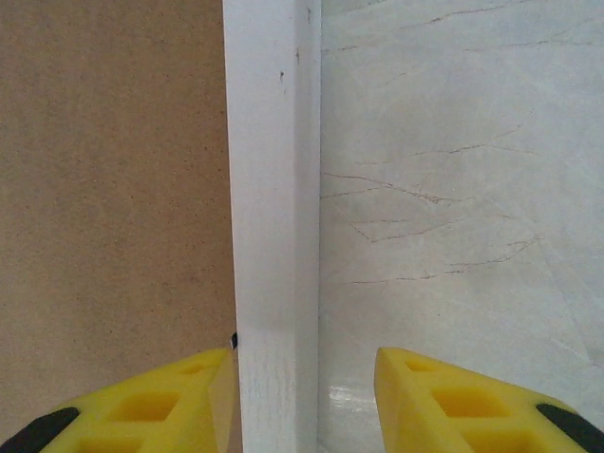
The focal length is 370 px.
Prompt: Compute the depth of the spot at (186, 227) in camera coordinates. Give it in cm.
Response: 13.3 cm

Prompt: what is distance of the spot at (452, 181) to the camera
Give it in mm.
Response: 106 mm

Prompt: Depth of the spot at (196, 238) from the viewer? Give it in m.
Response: 0.133 m

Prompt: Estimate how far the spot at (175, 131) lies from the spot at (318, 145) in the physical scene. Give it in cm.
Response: 5.0 cm

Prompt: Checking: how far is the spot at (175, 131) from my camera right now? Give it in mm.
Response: 125 mm

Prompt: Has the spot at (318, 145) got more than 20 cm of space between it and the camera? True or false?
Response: False

